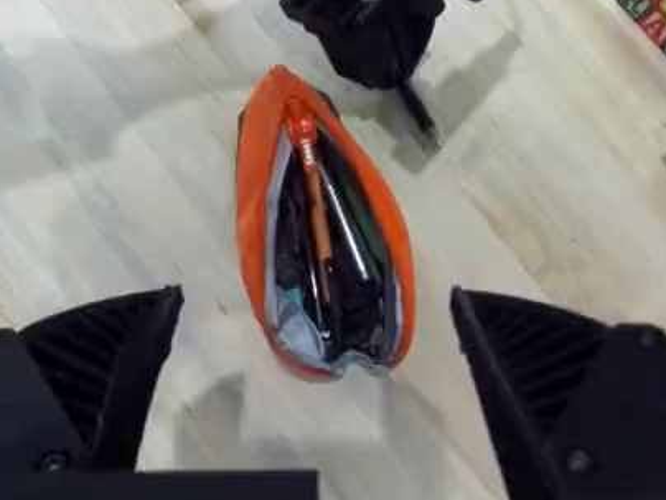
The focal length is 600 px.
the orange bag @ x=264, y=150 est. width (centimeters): 10.8
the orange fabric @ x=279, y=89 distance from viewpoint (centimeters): 40.2
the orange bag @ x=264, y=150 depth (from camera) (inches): 15.9
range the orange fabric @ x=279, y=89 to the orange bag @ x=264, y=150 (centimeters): 4.2
